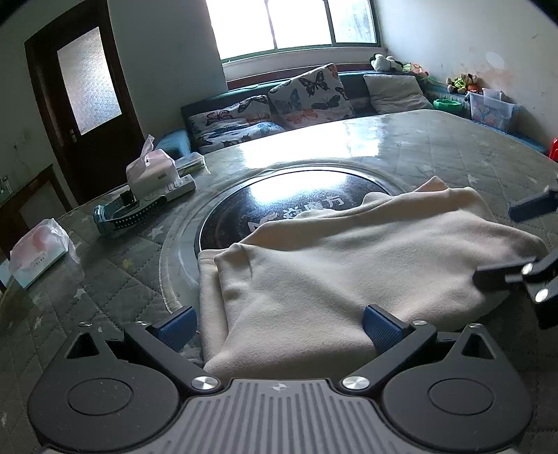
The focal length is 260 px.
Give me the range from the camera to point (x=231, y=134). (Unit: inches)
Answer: 63.5 inches
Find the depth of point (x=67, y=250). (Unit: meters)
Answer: 0.336 meters
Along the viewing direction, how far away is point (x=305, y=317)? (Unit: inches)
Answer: 6.1 inches
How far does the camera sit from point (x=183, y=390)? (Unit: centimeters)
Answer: 6.1 centimeters
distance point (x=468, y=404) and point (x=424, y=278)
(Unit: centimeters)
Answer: 13.2 centimeters
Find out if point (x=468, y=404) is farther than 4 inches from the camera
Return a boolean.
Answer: false
